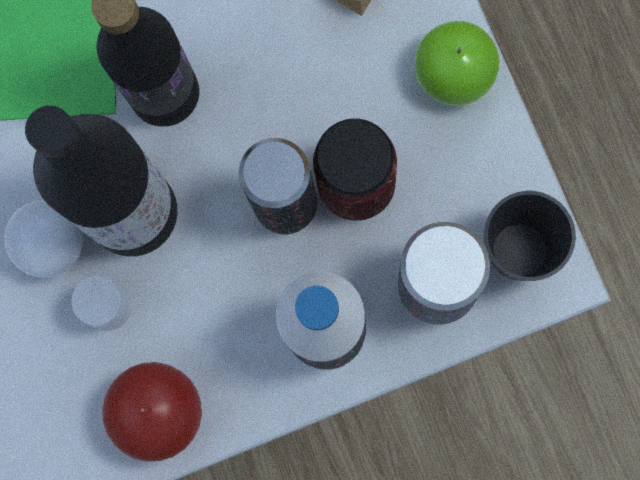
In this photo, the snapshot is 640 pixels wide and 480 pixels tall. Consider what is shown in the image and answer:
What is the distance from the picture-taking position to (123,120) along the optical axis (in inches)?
46.62

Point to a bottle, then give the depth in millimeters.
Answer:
(322, 320), 962 millimeters

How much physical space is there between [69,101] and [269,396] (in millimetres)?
300

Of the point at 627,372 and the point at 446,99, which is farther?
the point at 627,372

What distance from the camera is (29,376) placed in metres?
1.155

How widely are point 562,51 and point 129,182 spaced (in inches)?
46.87

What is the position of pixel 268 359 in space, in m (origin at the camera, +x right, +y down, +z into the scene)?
(-0.042, 0.098, 1.149)

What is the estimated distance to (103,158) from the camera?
3.106 ft

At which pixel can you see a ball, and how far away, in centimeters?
(42,240), 110.9 centimeters

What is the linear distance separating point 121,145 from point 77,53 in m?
0.249

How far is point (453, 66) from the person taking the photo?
1116 millimetres

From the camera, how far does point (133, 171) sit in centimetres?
97.9

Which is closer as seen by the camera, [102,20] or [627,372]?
[102,20]

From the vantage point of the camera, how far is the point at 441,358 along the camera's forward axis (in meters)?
1.143

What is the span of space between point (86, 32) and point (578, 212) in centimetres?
99.8

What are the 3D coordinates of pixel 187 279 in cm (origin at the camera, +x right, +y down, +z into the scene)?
(-10.9, 3.3, 116.2)

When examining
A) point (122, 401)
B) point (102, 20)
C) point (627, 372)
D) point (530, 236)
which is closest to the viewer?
point (102, 20)

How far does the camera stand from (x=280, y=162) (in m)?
1.036

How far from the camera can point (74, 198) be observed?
37.81 inches
